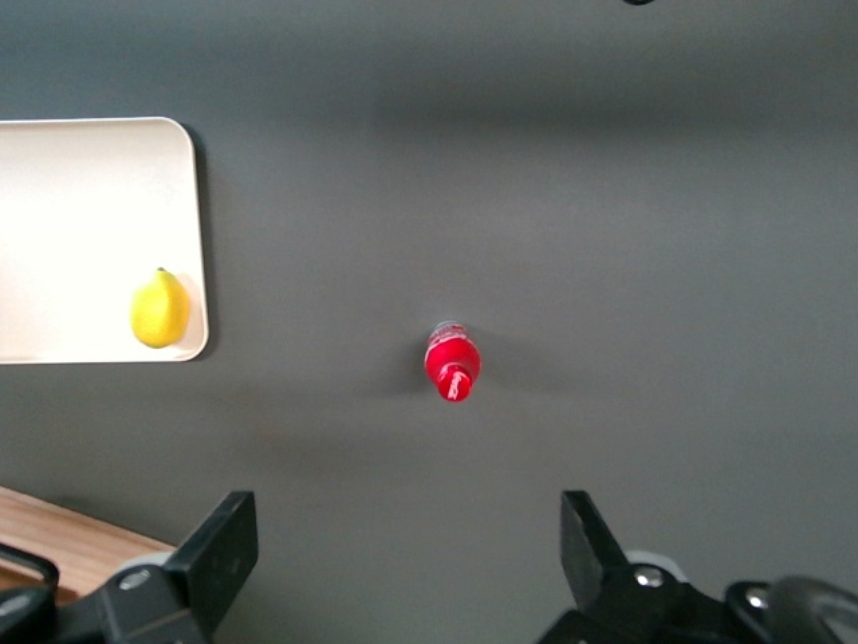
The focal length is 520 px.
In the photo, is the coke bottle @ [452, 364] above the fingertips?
Yes.
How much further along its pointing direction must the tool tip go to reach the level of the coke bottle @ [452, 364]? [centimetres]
Estimated 26.1 centimetres.
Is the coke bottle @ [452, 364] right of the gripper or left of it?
Right!
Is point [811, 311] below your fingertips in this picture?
No.
